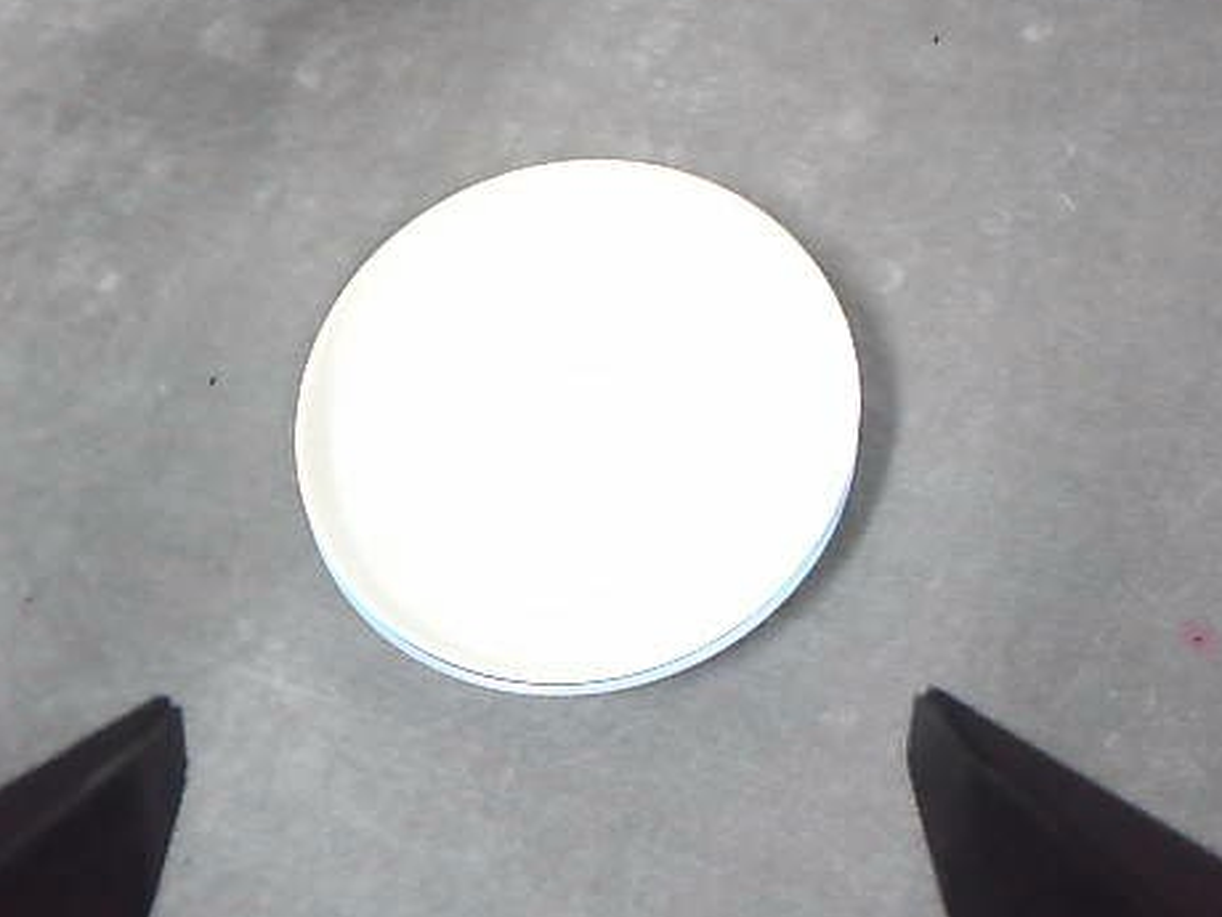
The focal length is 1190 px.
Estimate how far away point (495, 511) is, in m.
0.446
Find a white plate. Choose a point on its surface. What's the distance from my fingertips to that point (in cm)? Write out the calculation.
Where the fingertips would meet: pixel (556, 733), depth ≈ 12.3 cm
White plate: pixel (583, 402), depth ≈ 46.0 cm
Forward = object depth - fingertip depth = 46.0 - 12.3 = 33.7 cm
Right of the fingertips ≈ 1.3 cm
Down from the fingertips ≈ -4.6 cm
Straight-line distance = √(forward² + right² + down²) = √(33.7² + 1.3² + (-4.6)²) = 34.0 cm
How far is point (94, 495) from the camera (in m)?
0.476
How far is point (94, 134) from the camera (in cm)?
57.6
